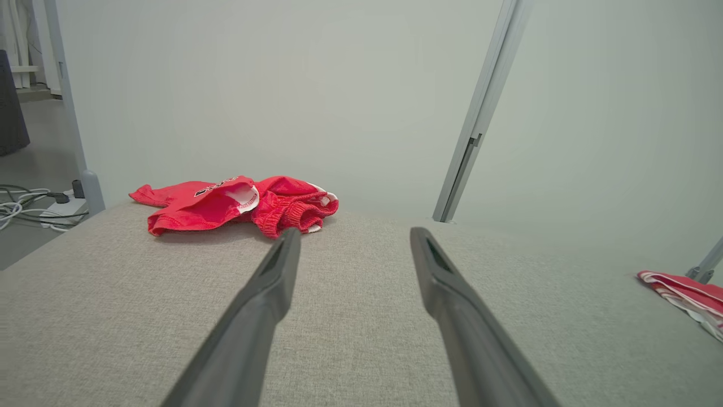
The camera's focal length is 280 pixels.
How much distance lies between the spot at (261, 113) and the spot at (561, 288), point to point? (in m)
I get 0.714 m.
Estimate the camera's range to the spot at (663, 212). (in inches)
The camera is 34.2 in from the spot at (663, 212).
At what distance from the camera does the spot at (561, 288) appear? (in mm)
The camera is 368 mm from the spot at (561, 288).
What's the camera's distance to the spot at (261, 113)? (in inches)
I'd say 27.5 in.
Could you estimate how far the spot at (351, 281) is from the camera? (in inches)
That's 12.1 in.
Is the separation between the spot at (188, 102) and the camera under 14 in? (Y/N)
N
